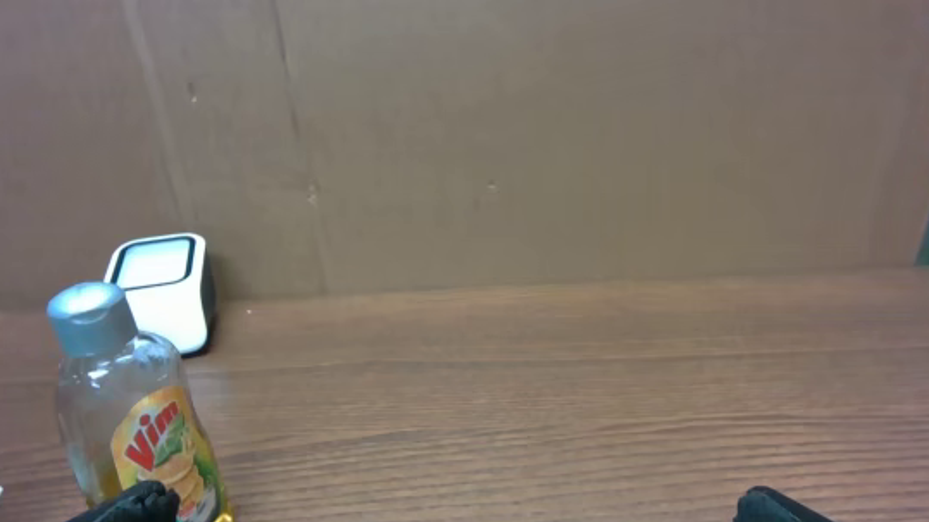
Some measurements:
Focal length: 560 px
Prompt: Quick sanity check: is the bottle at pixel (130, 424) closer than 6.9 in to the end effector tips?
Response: No

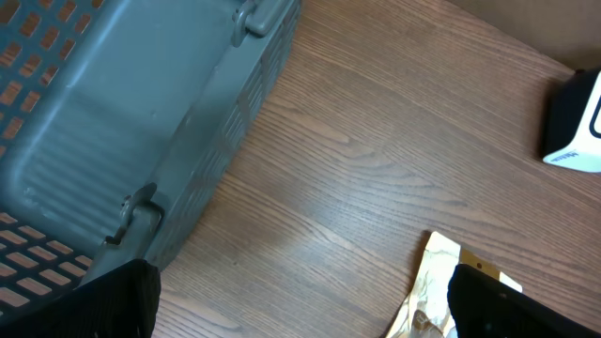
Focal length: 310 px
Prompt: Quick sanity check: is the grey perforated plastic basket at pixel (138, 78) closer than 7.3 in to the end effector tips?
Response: No

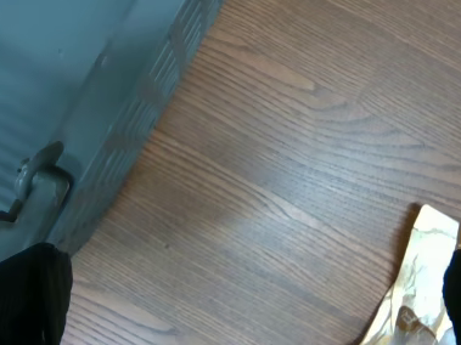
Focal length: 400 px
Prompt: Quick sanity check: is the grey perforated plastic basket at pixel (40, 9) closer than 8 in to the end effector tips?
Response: No

